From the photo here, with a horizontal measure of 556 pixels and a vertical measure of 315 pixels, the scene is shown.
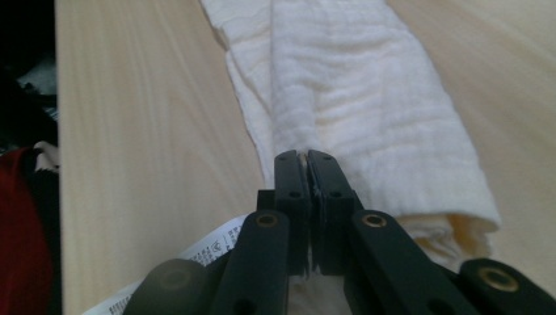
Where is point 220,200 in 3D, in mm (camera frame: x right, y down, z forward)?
(-24, 19, 123)

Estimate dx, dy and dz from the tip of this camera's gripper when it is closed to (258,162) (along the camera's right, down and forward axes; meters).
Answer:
(-0.016, -0.005, 0.002)

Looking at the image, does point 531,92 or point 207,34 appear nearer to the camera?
point 531,92

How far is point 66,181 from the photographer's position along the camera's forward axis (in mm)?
149

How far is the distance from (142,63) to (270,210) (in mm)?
156

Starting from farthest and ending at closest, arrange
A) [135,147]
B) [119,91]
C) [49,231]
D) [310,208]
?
1. [49,231]
2. [119,91]
3. [135,147]
4. [310,208]

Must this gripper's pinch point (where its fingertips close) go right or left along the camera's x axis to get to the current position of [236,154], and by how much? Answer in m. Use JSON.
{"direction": "left", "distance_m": 0.027}

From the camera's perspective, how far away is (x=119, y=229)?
12.8 cm

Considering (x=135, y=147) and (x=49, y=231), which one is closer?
(x=135, y=147)

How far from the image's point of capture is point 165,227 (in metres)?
0.123

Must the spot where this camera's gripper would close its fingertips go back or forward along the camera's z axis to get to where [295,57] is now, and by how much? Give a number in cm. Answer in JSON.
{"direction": "forward", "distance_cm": 2.4}

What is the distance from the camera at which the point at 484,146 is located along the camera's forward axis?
0.112 meters

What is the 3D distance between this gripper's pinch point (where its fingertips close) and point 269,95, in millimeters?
42

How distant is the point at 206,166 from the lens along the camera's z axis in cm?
13.3

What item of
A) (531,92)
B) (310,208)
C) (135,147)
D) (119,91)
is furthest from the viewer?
(119,91)

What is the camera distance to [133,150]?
0.486ft

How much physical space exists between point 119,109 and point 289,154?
0.121 m

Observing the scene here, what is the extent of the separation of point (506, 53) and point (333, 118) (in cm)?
8.5

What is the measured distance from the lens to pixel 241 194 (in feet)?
0.400

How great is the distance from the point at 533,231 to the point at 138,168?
6.39 inches

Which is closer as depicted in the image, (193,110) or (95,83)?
(193,110)

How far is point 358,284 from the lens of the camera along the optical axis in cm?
6.8

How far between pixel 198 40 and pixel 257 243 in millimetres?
156

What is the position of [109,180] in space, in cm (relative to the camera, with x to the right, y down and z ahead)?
(-8.5, 1.2, 14.3)

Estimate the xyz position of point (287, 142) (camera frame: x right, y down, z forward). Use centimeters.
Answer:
(0.4, -0.6, 11.1)

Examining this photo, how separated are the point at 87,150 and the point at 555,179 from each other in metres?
0.209

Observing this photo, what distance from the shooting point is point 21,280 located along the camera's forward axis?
180 millimetres
